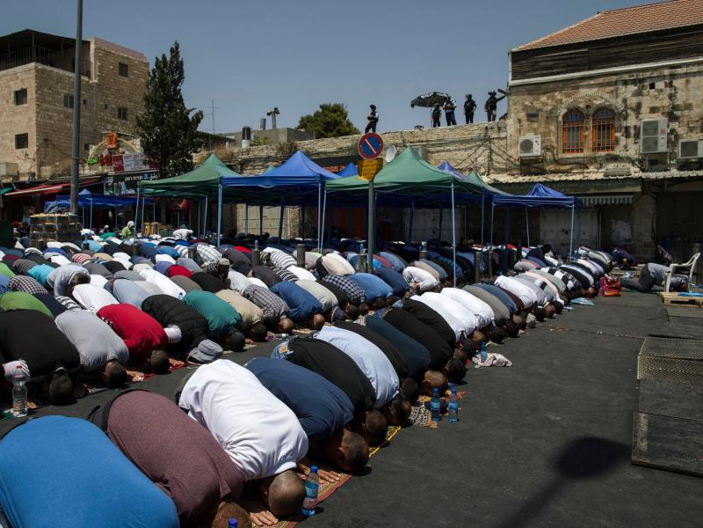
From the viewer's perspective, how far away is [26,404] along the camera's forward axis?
490cm

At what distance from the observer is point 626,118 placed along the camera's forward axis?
21.3 m

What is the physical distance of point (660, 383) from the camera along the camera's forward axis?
251 inches

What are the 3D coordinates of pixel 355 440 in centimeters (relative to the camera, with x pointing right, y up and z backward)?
(3, -128, -408)

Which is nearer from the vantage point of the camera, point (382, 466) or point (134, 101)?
point (382, 466)

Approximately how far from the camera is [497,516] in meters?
3.69

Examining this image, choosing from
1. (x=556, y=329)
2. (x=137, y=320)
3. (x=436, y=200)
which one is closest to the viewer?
(x=137, y=320)

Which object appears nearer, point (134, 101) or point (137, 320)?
point (137, 320)

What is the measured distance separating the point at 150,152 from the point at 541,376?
79.0ft

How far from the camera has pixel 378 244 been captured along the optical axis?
16983 millimetres

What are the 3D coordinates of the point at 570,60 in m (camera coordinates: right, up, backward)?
(8.53, 7.93, -22.22)

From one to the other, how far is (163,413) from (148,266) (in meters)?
7.45

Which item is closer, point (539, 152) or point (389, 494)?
point (389, 494)

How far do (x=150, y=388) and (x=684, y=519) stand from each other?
4.73 m

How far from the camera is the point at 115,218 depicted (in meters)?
27.5

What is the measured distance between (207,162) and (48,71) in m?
22.1

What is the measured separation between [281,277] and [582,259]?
1070cm

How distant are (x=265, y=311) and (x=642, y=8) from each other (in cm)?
2357

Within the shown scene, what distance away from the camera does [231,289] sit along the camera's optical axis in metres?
8.95

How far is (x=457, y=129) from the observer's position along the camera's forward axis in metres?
24.0

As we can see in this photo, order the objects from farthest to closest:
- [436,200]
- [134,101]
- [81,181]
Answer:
[134,101], [81,181], [436,200]

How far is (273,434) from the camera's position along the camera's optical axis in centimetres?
342

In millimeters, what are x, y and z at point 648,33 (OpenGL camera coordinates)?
(10750, 8374, -20802)
